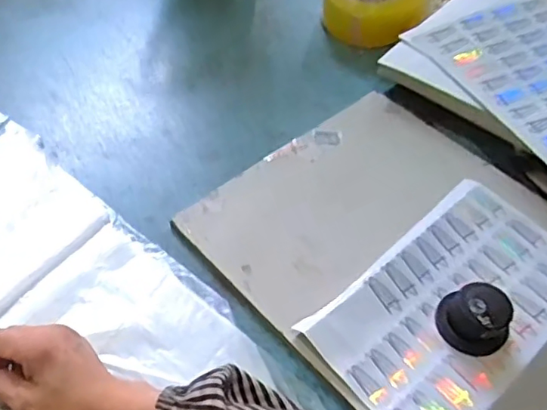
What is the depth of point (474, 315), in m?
0.468
